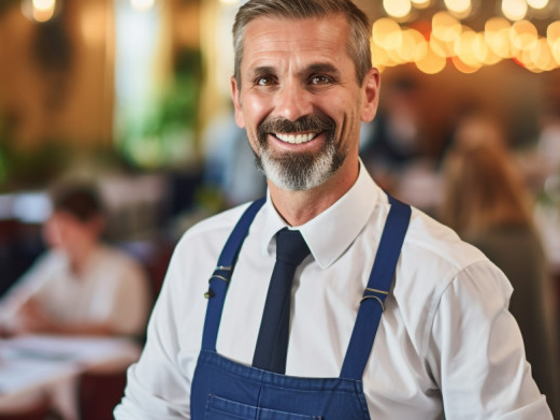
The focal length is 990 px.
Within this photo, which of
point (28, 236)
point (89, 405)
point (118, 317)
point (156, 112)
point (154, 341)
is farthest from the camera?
point (156, 112)

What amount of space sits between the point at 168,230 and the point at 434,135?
7.35m

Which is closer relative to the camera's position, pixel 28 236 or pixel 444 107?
pixel 28 236

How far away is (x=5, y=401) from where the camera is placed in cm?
337

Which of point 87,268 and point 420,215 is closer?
point 420,215

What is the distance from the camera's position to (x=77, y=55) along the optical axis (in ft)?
39.0

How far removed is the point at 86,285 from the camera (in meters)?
4.49

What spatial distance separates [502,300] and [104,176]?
33.3 ft

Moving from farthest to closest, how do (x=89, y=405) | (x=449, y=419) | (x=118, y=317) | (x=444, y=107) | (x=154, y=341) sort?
(x=444, y=107) > (x=118, y=317) > (x=89, y=405) > (x=154, y=341) > (x=449, y=419)

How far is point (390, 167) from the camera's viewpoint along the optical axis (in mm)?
11944

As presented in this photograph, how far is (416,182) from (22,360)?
802 cm

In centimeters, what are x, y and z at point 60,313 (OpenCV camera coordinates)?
(-100, 47, 453)

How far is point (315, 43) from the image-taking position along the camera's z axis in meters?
1.63

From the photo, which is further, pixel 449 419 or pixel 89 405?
pixel 89 405

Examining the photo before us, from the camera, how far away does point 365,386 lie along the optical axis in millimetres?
1582

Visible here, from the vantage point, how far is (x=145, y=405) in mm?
1871

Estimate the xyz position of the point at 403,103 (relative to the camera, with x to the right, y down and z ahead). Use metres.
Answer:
(1.72, -1.48, 13.77)

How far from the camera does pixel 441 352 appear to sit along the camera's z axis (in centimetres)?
156

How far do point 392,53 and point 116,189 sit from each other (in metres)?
5.33

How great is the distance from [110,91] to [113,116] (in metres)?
0.33

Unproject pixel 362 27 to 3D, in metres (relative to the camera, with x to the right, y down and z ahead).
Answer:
(0.14, -0.31, 1.71)

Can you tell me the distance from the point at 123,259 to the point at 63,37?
24.3ft

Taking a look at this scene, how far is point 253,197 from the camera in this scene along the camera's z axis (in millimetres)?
7772
